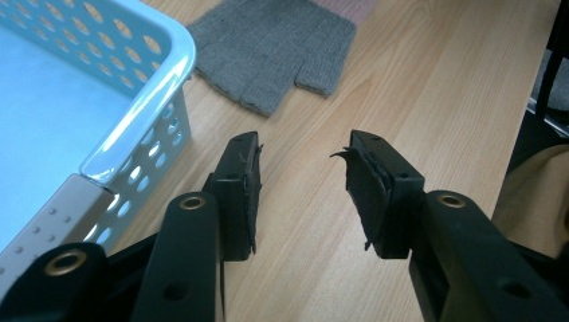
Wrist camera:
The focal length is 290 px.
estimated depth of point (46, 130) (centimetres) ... 17
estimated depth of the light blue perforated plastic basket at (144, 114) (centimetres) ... 10
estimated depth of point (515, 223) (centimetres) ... 22
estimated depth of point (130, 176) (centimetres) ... 13
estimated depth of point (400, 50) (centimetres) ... 24
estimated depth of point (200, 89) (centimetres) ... 20
